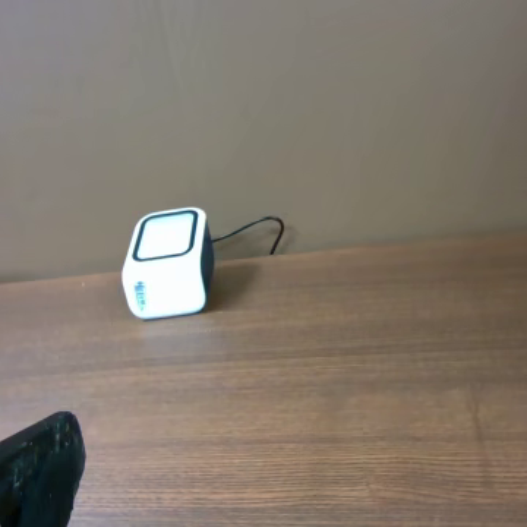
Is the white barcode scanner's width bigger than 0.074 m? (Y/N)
Y.
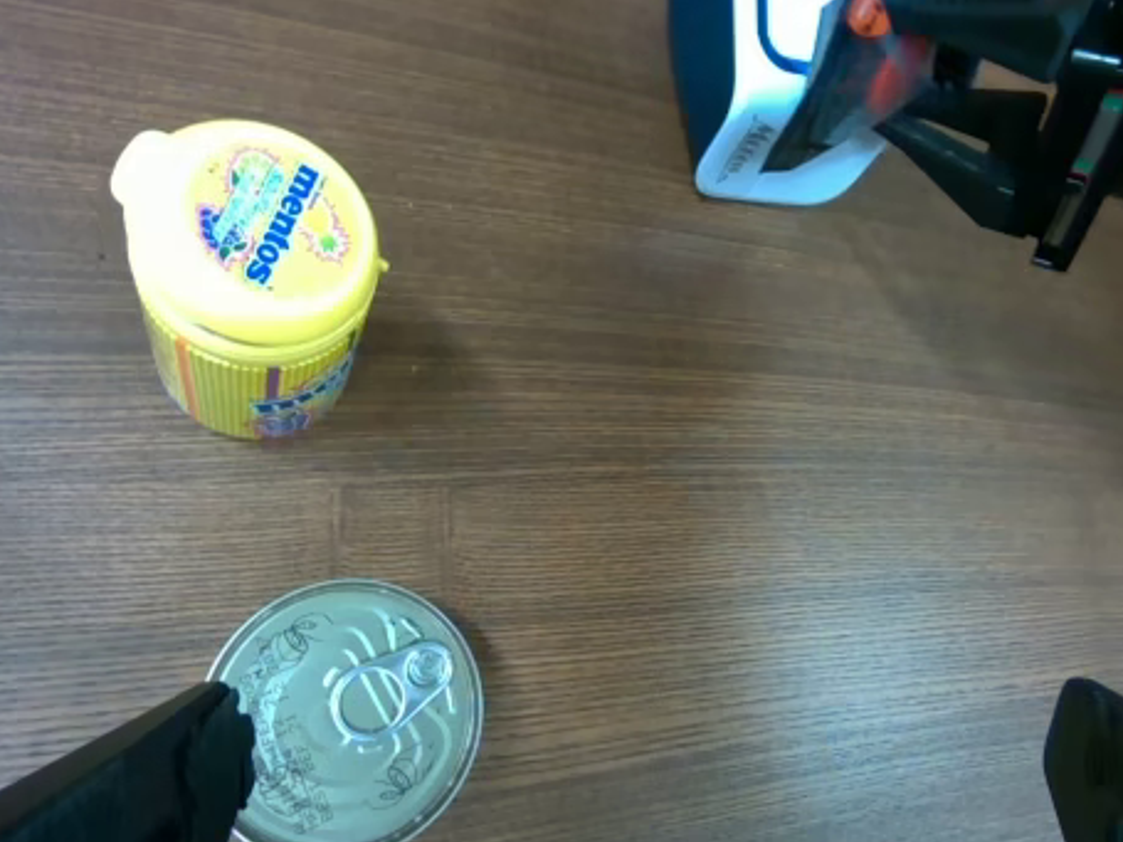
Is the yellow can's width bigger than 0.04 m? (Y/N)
Y.
